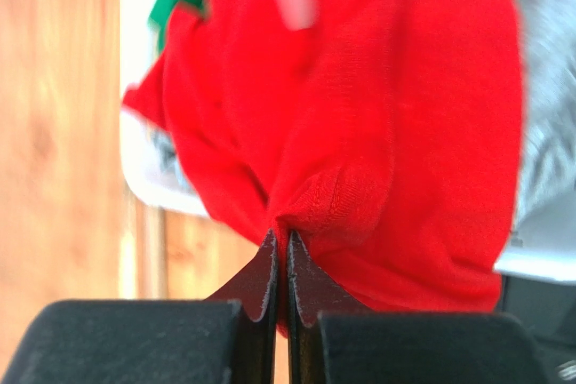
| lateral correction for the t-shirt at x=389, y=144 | right |
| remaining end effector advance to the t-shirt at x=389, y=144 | 0.035 meters |
